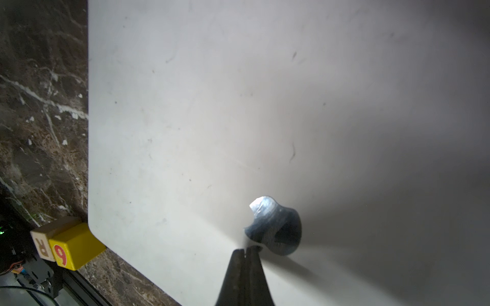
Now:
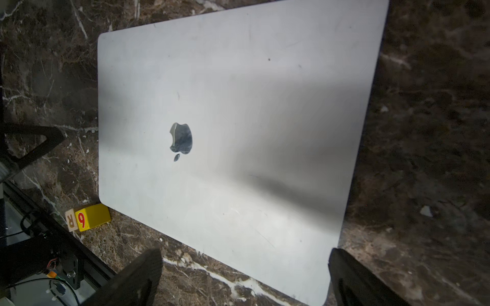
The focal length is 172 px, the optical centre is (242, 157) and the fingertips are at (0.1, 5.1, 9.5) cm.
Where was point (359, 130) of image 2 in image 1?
out of view
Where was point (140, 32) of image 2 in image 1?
out of view
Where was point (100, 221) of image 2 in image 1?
[91, 257]
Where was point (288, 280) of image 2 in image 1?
out of view
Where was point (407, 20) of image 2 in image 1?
out of view
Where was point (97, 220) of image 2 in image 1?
[85, 257]
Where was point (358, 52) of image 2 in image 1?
out of view
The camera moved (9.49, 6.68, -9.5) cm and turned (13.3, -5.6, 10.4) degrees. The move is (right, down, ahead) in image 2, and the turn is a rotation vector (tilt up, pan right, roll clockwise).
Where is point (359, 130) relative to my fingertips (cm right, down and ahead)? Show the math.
In image 1: out of view, so can't triangulate
Estimated depth ≈ 12.2 cm
Right of the camera = (x − centre x) × depth / focal length = (359 − 242) × 12.2 / 172 = 8.3 cm
Down from the camera = (y − centre y) × depth / focal length = (130 − 157) × 12.2 / 172 = -1.9 cm
Offset = (right, down, depth) − fingertips = (8.3, -1.9, 12.2) − (0.1, 5.1, 9.5) = (8.2, -7.0, 2.7) cm
Between the fingers? no
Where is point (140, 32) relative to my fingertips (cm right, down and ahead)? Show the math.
In image 1: out of view, so can't triangulate
Estimated depth ≈ 19.9 cm
Right of the camera ≈ -11.8 cm
Down from the camera ≈ -13.5 cm
Offset = (right, down, depth) − fingertips = (-11.8, -13.5, 19.9) − (0.1, 5.1, 9.5) = (-11.9, -18.6, 10.4) cm
Between the fingers? no
